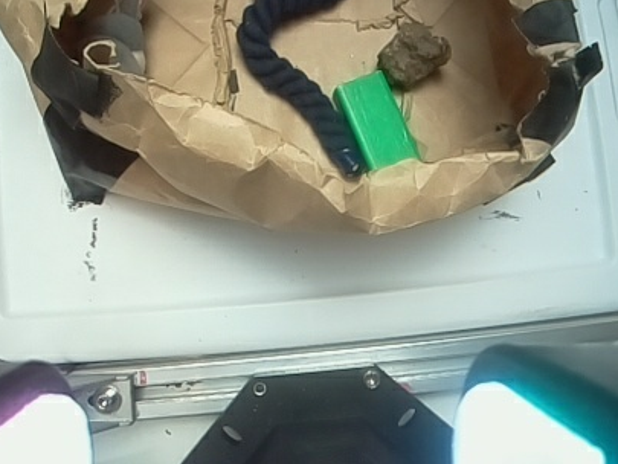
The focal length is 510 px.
What's the depth to the green block at [376, 121] in mm? Roughly is fine.
=> 280 mm
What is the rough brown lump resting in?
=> The rough brown lump is resting in the crumpled brown paper bag.
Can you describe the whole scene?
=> An open, crumpled brown paper container with black tape on its edges sits on a white surface, holding a few items such as a thick rope, a rectangular block and a rough lump. Below it runs a metal rail, and dark gripper parts with glowing, colourful tips show along the bottom edge.
Quick one: depth of point [191, 353] in mm? Roughly is fine.
=> 284 mm
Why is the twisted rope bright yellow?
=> The twisted rope isn't bright yellow; it is dark navy blue.
If you measured from the camera, would point [174, 354] or point [110, 84] be closer?
=> point [110, 84]
